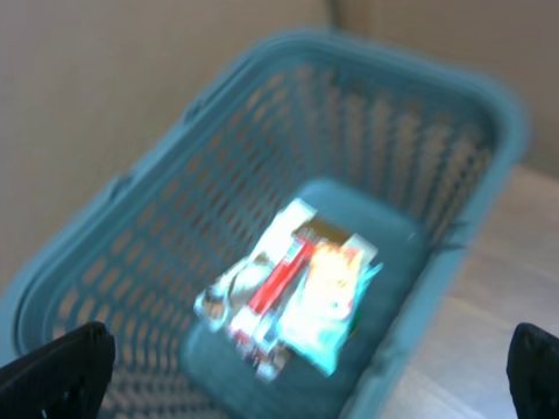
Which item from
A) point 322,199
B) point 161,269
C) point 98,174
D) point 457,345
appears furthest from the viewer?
point 322,199

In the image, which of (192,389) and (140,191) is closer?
(140,191)

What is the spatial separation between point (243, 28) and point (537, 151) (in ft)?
1.628

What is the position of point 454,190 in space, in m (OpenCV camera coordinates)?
(0.200, -0.022, 0.418)

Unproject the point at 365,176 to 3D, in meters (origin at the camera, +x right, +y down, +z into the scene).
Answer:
(0.127, -0.049, 0.553)

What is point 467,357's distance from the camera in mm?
476

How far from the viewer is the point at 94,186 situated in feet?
1.714

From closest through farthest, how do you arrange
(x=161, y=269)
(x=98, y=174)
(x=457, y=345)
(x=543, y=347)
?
(x=543, y=347) < (x=161, y=269) < (x=457, y=345) < (x=98, y=174)

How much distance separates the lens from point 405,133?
17.04 inches

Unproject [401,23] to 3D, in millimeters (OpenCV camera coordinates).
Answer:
(192, -293, 581)

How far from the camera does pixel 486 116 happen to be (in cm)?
33.4

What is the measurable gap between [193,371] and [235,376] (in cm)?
5.8

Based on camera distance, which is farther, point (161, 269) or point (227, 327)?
point (227, 327)

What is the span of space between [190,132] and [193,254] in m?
0.161

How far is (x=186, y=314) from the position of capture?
0.517 metres

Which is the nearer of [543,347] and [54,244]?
[543,347]

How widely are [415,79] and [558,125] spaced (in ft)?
0.974

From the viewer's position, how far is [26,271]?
33.1 cm

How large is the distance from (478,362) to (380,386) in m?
0.314

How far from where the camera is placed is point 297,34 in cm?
43.7

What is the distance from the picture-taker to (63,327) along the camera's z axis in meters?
0.358

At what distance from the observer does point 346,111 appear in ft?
1.562

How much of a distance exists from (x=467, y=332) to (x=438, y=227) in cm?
15.0
